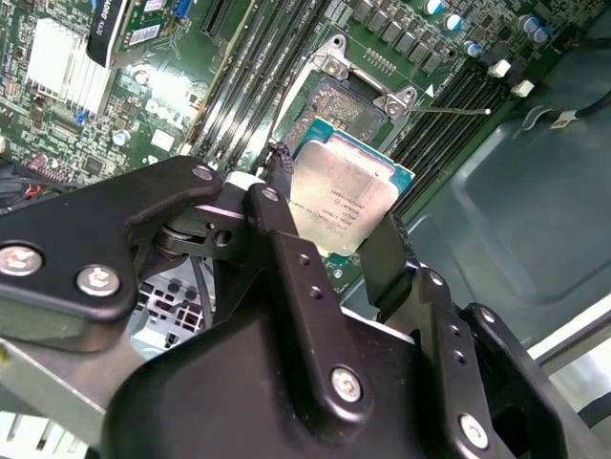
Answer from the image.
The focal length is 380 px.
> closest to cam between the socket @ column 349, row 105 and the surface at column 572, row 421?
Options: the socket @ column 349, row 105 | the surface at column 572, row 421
the surface at column 572, row 421
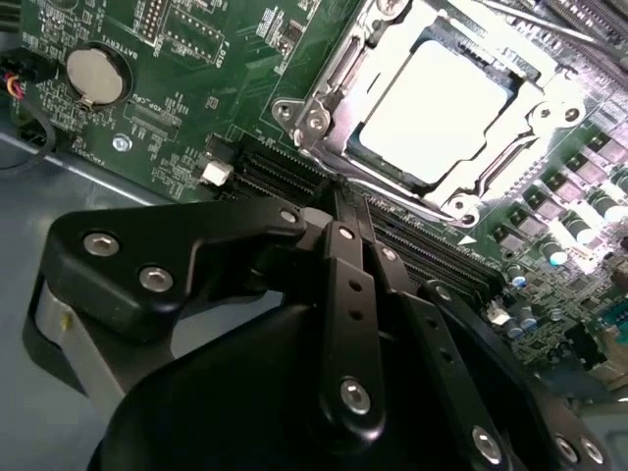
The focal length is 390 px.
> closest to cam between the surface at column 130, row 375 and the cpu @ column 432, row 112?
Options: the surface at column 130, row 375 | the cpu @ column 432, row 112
the surface at column 130, row 375
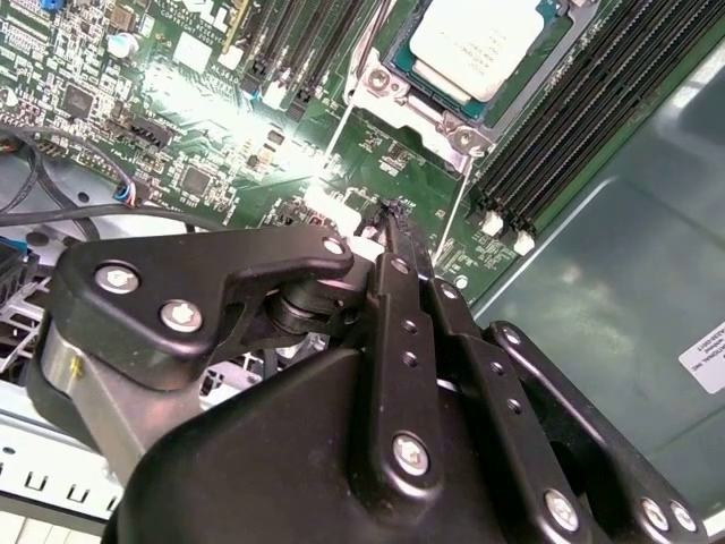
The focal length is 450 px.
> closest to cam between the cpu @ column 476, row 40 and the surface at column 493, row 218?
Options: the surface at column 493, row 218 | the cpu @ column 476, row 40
the cpu @ column 476, row 40
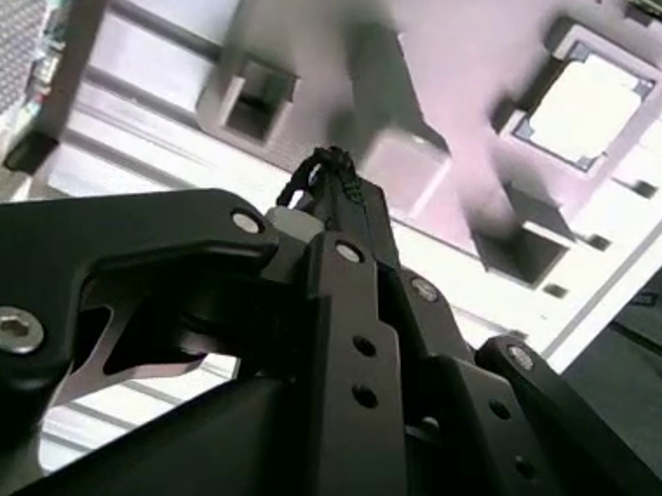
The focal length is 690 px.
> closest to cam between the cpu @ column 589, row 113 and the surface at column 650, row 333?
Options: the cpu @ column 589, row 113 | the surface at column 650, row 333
the cpu @ column 589, row 113
